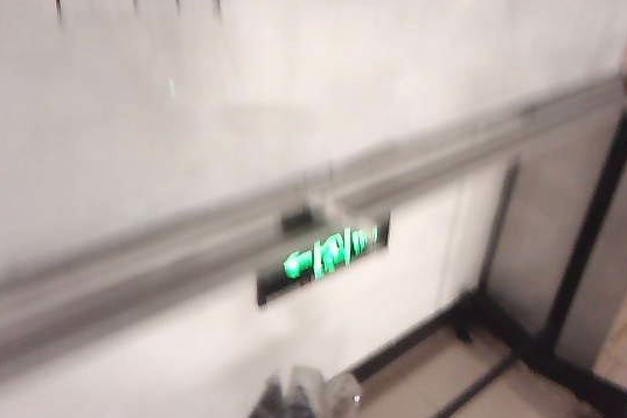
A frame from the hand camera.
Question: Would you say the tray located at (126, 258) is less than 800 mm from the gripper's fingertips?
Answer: yep

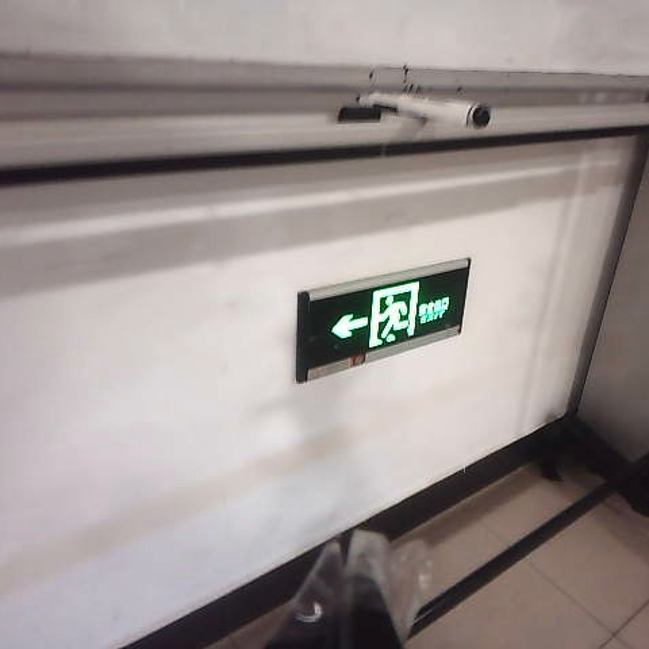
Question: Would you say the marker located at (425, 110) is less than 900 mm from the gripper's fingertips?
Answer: yep

